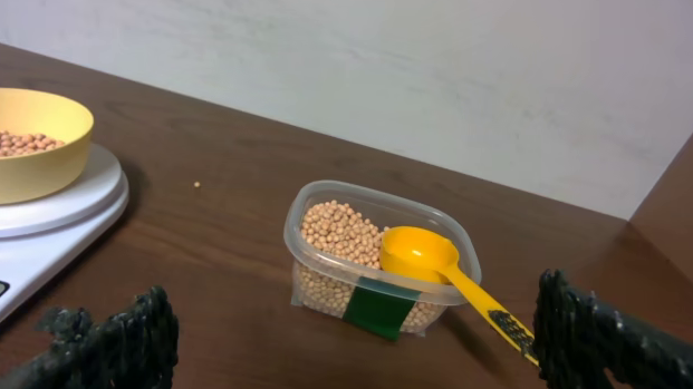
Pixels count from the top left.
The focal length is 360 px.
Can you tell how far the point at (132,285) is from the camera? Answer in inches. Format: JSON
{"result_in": 10.8}
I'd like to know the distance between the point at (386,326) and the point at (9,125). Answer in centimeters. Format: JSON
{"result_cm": 36.0}
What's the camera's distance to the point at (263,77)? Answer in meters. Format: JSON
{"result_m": 0.571}
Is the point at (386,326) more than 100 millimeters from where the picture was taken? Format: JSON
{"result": true}
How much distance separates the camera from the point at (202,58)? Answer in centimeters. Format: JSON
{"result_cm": 56.2}
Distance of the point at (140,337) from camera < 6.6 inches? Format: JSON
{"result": true}
